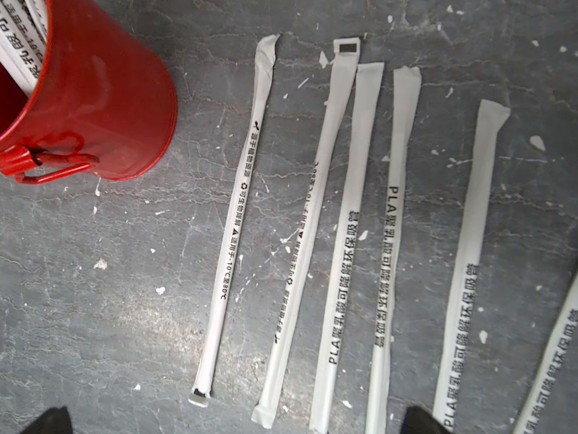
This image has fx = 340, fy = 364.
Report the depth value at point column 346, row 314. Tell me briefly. Maybe 8.7 inches.
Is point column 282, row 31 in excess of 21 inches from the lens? Nope
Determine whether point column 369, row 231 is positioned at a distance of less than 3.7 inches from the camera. Nope
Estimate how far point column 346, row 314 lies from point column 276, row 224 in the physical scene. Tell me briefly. It comes to 2.7 inches.
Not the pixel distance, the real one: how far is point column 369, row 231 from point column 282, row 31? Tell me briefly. roughly 5.2 inches
